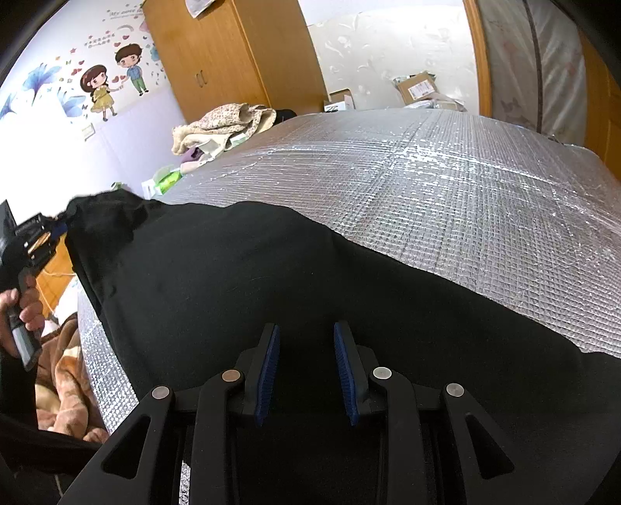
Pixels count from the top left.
<question>How far is the spot at pixel (376, 225) to the spot at pixel (353, 324) in mm? Digits only.</question>
<answer>94</answer>
<question>Which is the more distant of the spot at pixel (463, 89) and the spot at pixel (353, 324)?</question>
<answer>spot at pixel (463, 89)</answer>
<question>closer to camera: the spot at pixel (370, 283) or the spot at pixel (376, 225)?</question>
<answer>spot at pixel (370, 283)</answer>
<question>For this image, determine the depth of the spot at pixel (432, 291). (in mm) Digits only.</question>
<answer>113</answer>
<question>What's the z-distance of the spot at pixel (157, 180) from the camera in mm? Digits only.</question>
<answer>885</answer>
<question>What's the distance between the spot at pixel (432, 291) and the spot at pixel (463, 89) in mm? Digits only.</question>
<answer>1371</answer>
<question>The spot at pixel (230, 191) and the spot at pixel (370, 283): distance in mm? Digits only.</question>
<answer>260</answer>
